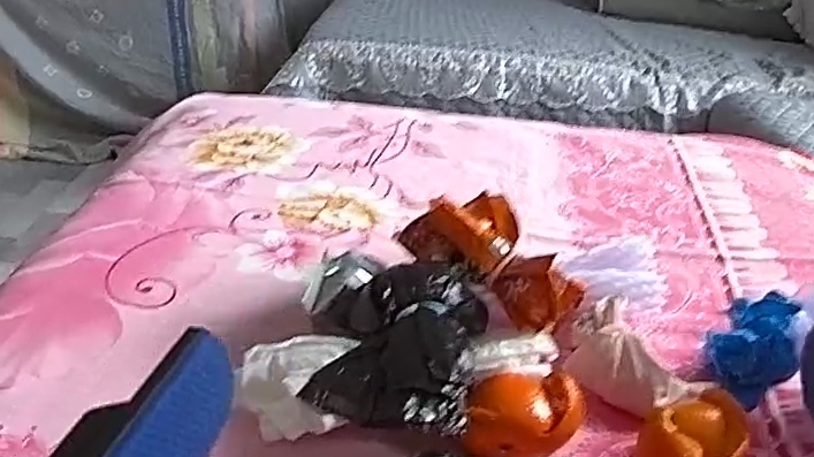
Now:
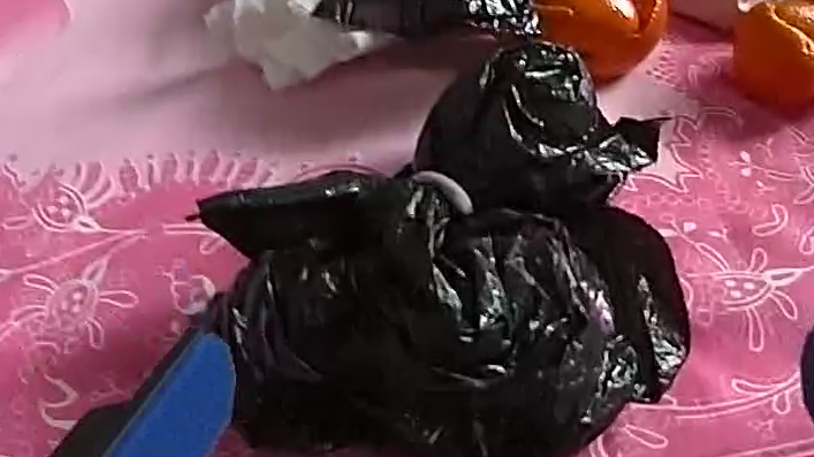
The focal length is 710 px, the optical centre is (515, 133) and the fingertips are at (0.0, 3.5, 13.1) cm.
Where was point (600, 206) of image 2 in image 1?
out of view
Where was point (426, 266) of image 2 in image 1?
out of view
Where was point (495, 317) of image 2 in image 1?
out of view
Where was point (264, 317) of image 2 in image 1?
out of view
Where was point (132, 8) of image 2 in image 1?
[171, 337]
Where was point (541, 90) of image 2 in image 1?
out of view
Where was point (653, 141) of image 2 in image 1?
out of view
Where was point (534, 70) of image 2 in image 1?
out of view
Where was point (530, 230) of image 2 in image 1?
out of view
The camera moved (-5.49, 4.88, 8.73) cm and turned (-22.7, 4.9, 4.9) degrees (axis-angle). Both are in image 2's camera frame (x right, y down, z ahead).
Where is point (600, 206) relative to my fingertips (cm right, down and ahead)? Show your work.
In image 1: out of view, so can't triangulate
Depth ≈ 18.4 cm
Right of the camera = (x - centre x) × depth / focal length = (600 - 515) × 18.4 / 710 = 2.2 cm
Down from the camera = (y - centre y) × depth / focal length = (206 - 133) × 18.4 / 710 = 1.9 cm
From the fingertips = (right, down, depth) - fingertips = (2.2, 1.9, 18.4) - (0.0, 3.5, 13.1) = (2.2, -1.6, 5.3) cm
Between the fingers? no
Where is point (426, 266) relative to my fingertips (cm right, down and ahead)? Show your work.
In image 1: out of view, so can't triangulate
Depth ≈ 13.7 cm
Right of the camera = (x - centre x) × depth / focal length = (426 - 515) × 13.7 / 710 = -1.7 cm
Down from the camera = (y - centre y) × depth / focal length = (266 - 133) × 13.7 / 710 = 2.6 cm
From the fingertips = (right, down, depth) - fingertips = (-1.7, 2.6, 13.7) - (0.0, 3.5, 13.1) = (-1.7, -0.9, 0.6) cm
Between the fingers? maybe
